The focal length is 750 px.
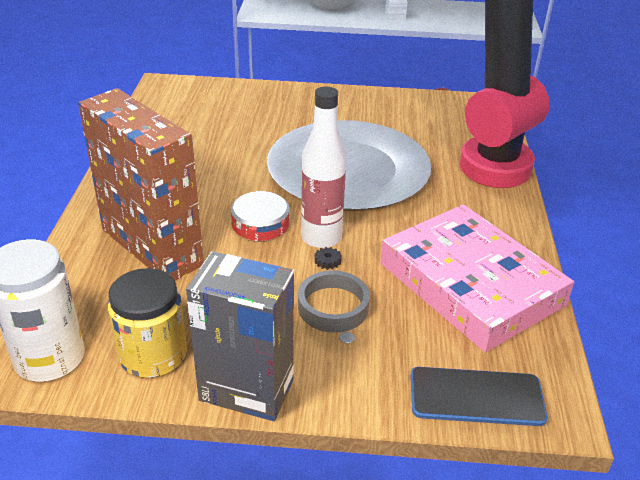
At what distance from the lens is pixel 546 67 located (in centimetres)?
352.9

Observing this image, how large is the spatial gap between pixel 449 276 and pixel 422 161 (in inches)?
12.78

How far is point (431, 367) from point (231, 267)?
11.08 inches

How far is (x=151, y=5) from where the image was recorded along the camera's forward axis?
4002 mm

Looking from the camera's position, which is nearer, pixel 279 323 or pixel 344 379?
pixel 279 323

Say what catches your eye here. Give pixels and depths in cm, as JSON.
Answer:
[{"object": "jar", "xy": [38, 311], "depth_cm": 80.0}, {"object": "gear", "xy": [328, 258], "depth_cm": 104.0}]

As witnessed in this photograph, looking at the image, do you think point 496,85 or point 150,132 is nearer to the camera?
point 150,132

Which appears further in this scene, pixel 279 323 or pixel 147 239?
pixel 147 239

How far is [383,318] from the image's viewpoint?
966 mm

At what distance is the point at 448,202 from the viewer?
3.849 ft

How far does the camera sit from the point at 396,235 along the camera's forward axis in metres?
1.033

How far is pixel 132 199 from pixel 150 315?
21.3 cm

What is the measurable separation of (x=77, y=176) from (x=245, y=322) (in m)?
2.141

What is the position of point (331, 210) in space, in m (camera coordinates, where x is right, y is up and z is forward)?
(0.016, 0.041, 1.039)

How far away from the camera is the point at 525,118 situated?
1.145 m

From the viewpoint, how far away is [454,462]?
70.71 inches

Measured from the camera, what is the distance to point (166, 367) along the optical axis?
87.0 cm

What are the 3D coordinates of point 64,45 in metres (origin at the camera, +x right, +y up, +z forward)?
(-1.218, 0.927, 3.579)
